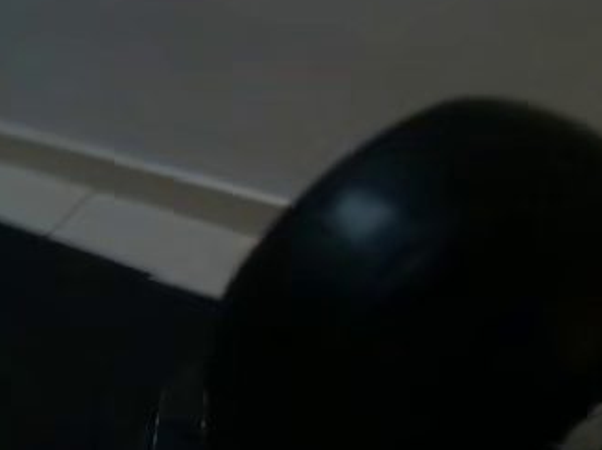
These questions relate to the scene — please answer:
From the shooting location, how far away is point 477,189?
0.08m

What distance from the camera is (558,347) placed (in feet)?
0.24

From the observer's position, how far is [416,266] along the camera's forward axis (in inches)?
2.97

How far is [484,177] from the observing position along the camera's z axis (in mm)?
78

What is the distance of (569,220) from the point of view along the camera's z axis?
0.248 feet

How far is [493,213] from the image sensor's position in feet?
0.25

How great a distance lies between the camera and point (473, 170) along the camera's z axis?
7.9cm

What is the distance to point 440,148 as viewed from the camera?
0.271ft

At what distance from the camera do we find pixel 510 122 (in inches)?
3.38
